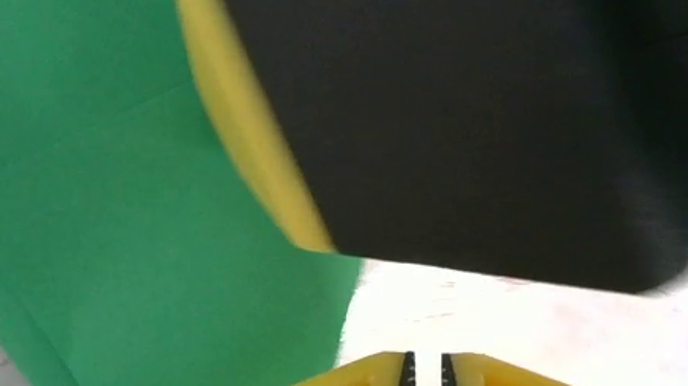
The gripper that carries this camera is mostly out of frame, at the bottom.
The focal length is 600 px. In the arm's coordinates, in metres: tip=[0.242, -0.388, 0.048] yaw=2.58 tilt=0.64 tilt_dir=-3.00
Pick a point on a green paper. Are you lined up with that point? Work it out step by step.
Green paper: at (111, 245)
Where the gripper would land if it went straight down: (359, 331)
Gap right in the picture ≈ -0.042 m
Gap up in the picture ≈ 0.022 m
Picture right, in the arm's axes = (cos(yaw), sin(yaw)) = (cos(2.58), sin(2.58)) = (-0.846, 0.533)
Picture up, in the arm's axes = (-sin(yaw), cos(yaw)) = (-0.533, -0.846)
Move = gap right · picture right + gap up · picture up = -0.042 · (-0.846, 0.533) + 0.022 · (-0.533, -0.846) = (0.024, -0.041) m
New position = tip + move = (0.242, -0.388) + (0.024, -0.041) = (0.266, -0.429) m
Length of the move = √(0.024² + (-0.041)²) = 0.048 m
Lined up (within 0.02 m)? 0.048 ≥ 0.02, so no
